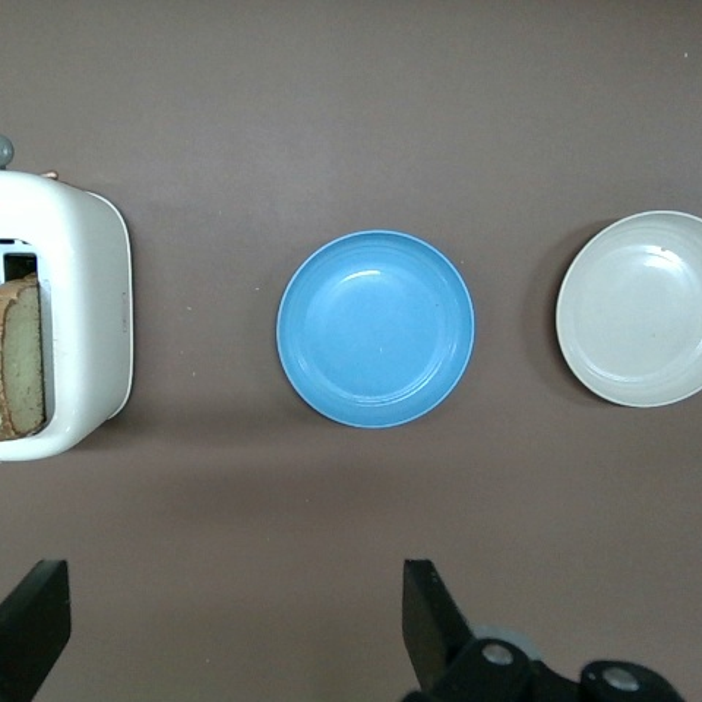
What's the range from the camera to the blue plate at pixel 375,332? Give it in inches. 23.1
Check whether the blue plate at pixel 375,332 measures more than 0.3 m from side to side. No.
